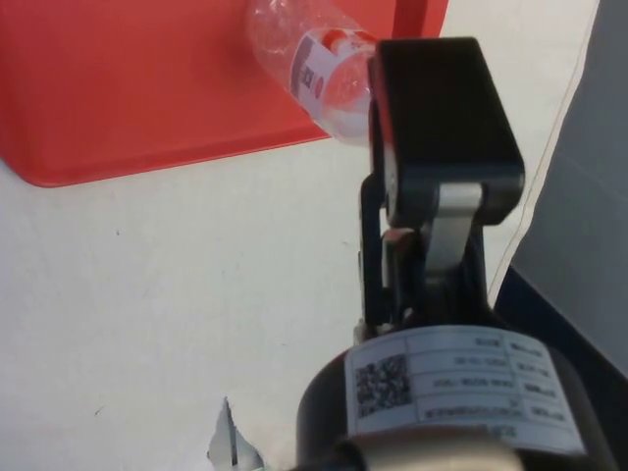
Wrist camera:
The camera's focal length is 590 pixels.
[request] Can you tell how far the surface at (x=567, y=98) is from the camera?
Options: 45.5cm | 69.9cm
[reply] 69.9cm
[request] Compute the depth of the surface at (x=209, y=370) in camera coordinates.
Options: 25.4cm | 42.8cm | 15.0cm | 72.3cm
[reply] 72.3cm
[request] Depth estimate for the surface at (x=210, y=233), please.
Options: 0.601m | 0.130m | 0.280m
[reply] 0.601m
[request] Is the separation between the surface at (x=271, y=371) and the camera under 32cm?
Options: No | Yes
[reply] No
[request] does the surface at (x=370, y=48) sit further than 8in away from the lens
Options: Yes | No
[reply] Yes
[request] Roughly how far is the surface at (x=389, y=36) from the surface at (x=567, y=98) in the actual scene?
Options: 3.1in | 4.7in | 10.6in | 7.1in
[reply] 10.6in
